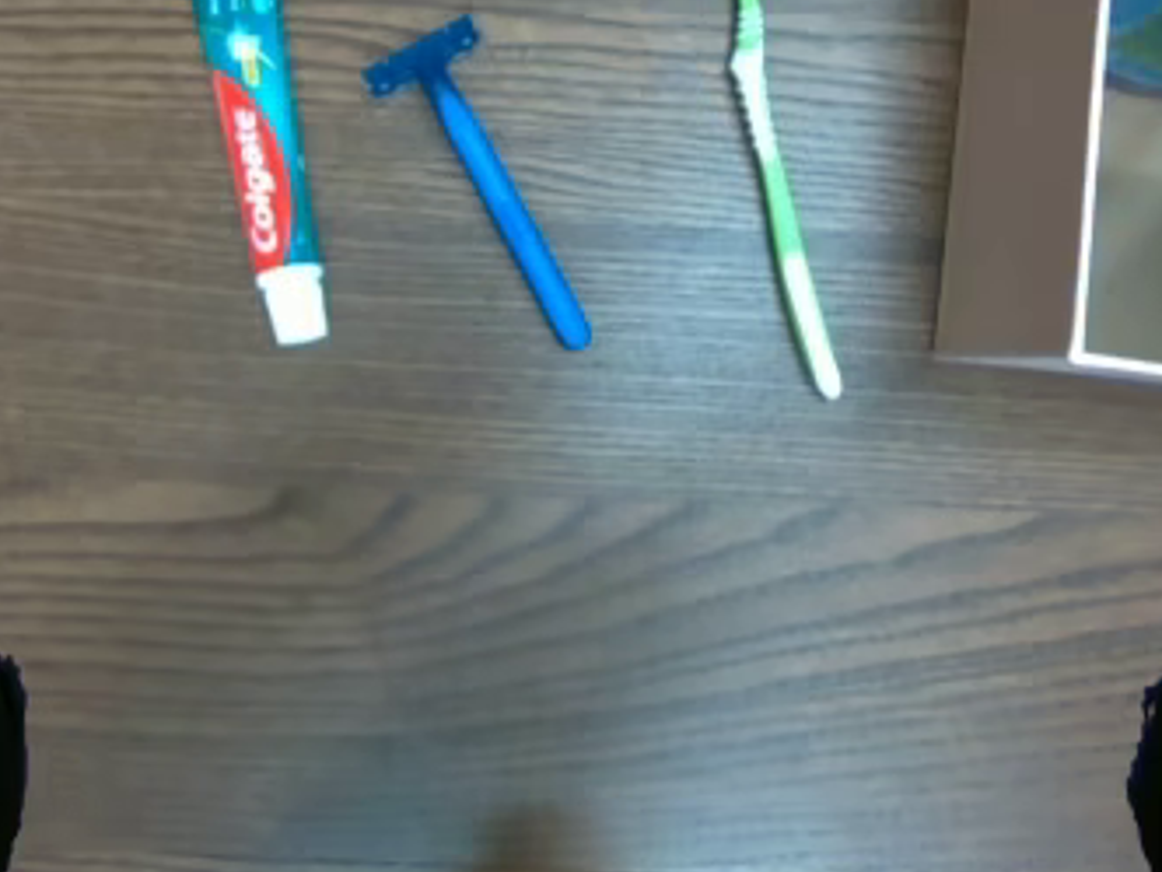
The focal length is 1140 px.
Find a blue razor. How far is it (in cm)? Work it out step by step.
Location: (425, 61)
Opposite edges: (414, 42), (567, 349)
Size in pixels = √((567 - 414)² + (349 - 42)²) = 343 px
Physical size ≈ 11.1 cm
Depth = focal length · physical size / size in pixels = 1140 · 11.1 / 343 = 36.9 cm
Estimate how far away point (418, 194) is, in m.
0.377
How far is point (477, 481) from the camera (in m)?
0.373
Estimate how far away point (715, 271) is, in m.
0.379
